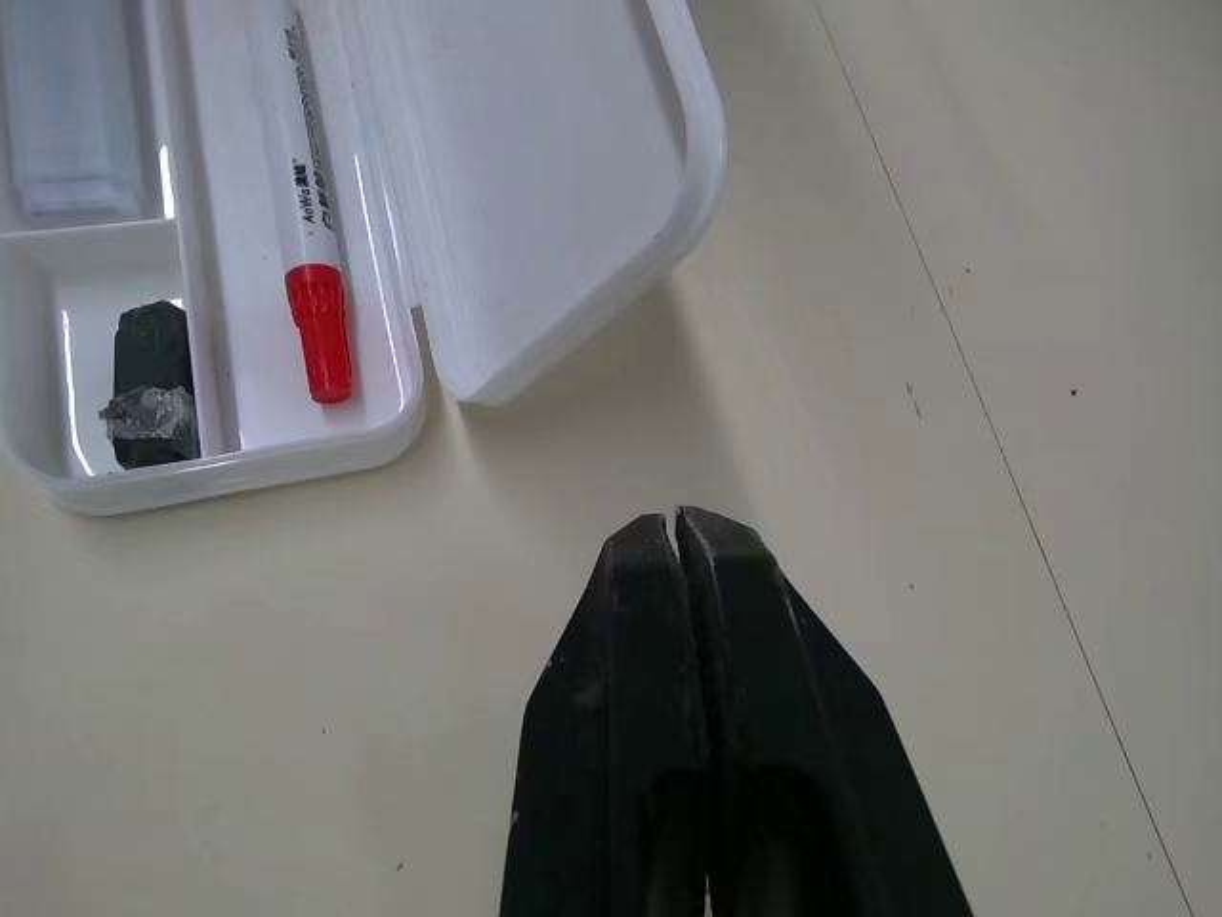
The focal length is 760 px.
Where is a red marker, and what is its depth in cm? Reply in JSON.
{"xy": [277, 46], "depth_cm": 19.7}
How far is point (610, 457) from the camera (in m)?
0.199
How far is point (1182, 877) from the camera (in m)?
0.204
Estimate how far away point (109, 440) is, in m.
0.170
